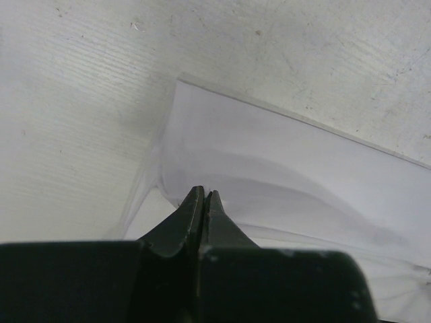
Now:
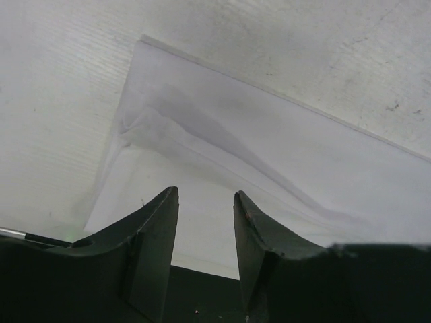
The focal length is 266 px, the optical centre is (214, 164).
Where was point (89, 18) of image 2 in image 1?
[124, 57]
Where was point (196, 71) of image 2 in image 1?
[234, 107]
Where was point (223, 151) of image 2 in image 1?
[256, 183]
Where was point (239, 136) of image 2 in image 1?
[273, 169]
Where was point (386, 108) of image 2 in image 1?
[424, 136]
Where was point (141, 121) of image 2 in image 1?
[173, 158]
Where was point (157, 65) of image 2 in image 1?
[193, 102]
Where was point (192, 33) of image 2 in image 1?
[233, 70]
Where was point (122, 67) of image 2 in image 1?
[156, 106]
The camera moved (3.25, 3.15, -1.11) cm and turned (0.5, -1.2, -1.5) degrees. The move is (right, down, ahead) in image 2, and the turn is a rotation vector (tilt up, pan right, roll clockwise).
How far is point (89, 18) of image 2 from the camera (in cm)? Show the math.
Same point in image 1: (124, 57)
Lens distortion: small
Corrected for the turn = (124, 57) rotated by (-0.5, 1.2, 1.5) degrees = (133, 58)
Shift in x = 133 - 89 = 44 px
Pixels from centre = 133 - 214 = -81 px
Depth = (focal length · move right - pixels from centre · move ahead) / shift = (266 · 3.25 - (-81) · (-1.11)) / 44 = (864.5 - 89.91) / 44 = 774.59 / 44 = 17.6 cm
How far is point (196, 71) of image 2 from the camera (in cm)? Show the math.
Same point in image 1: (234, 107)
Lens distortion: small
Corrected for the turn = (234, 107) rotated by (-0.5, 1.2, 1.5) degrees = (241, 110)
Shift in x = 241 - 196 = 45 px
Pixels from centre = 241 - 214 = 27 px
Depth = (focal length · move right - pixels from centre · move ahead) / shift = (266 · 3.25 - 27 · (-1.11)) / 45 = (864.5 - (-29.97)) / 45 = 894.47 / 45 = 19.9 cm
